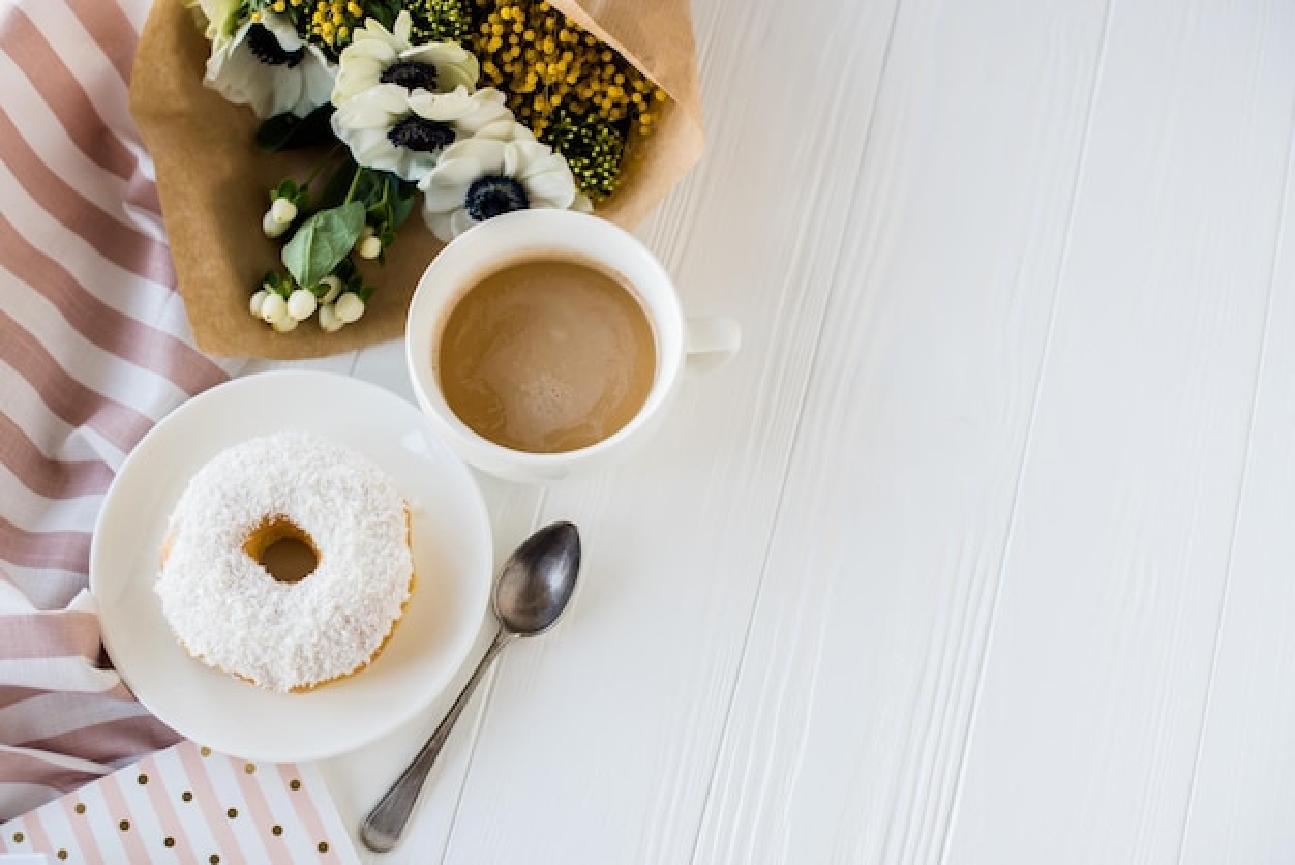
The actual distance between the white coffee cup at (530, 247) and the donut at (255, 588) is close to 15.4cm.
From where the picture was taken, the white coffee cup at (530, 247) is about 75.4cm away.
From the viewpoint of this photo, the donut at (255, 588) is 73.2cm away.
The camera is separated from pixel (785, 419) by 80.7cm.
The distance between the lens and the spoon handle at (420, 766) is 75.7cm.
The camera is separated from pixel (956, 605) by 79.8cm.
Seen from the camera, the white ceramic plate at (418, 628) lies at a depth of 76.0cm.
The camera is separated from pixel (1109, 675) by 80.2cm.
